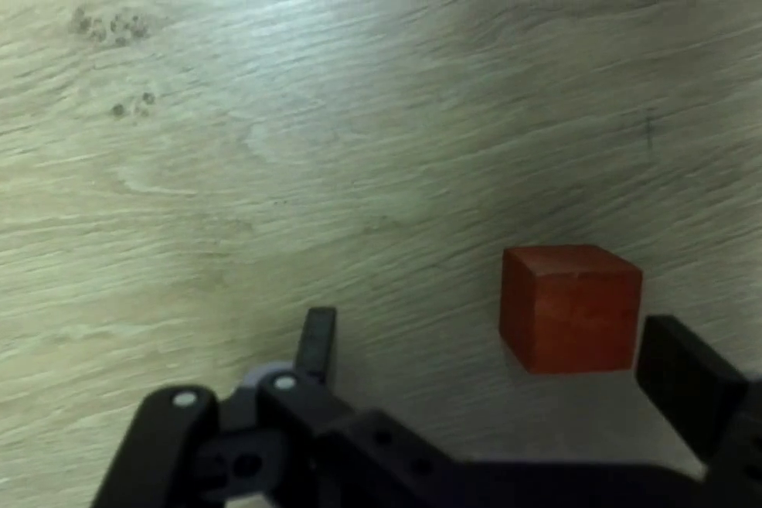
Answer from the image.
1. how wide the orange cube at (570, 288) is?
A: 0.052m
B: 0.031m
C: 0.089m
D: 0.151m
A
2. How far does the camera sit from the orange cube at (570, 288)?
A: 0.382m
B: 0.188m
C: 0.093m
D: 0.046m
B
